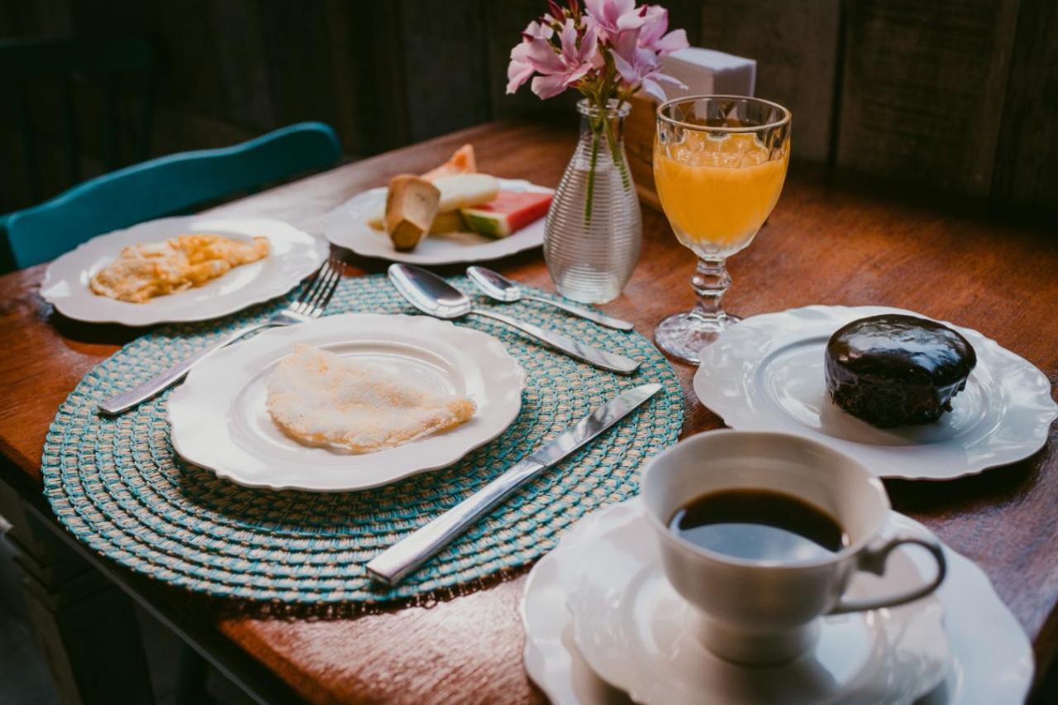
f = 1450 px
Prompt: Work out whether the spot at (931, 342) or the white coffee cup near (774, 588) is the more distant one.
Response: The spot at (931, 342) is further away.

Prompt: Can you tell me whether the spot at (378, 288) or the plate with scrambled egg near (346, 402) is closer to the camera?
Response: Going with the plate with scrambled egg near (346, 402).

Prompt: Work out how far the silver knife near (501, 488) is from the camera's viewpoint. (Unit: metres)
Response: I'd say 0.746 m.

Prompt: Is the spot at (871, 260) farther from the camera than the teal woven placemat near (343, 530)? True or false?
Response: True

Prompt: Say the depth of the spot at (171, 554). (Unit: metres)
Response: Roughly 0.717 m from the viewpoint.

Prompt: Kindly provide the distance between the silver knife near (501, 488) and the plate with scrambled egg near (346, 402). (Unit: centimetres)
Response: That's roughly 11.4 cm.

